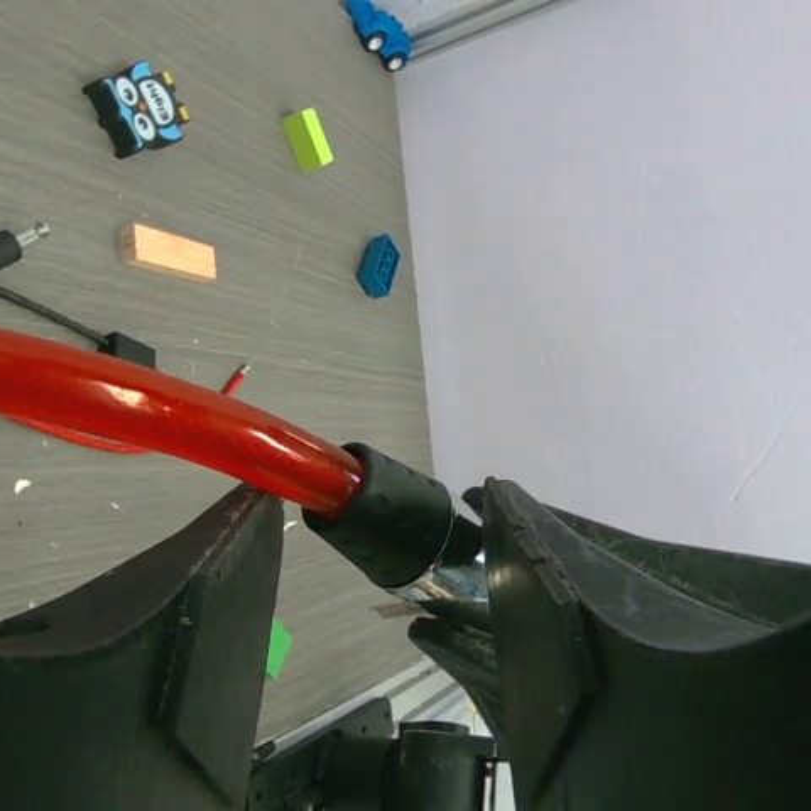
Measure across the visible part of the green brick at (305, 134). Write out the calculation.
Physical size ≈ 5.0 cm
Edge pixels: (297, 114), (319, 167)
Apparent size = √((319 - 297)² + (167 - 114)²) = 57 px
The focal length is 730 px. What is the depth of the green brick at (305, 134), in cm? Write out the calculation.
Distance = focal length × physical size / apparent size = 730 × 5.0 / 57 = 64.0 cm
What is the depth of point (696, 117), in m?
0.760
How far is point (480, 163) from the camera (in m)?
0.869
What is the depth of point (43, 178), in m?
0.428
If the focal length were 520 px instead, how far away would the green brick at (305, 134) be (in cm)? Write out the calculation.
Distance = focal length × physical size / apparent size = 520 × 5.0 / 57 = 45.6 cm
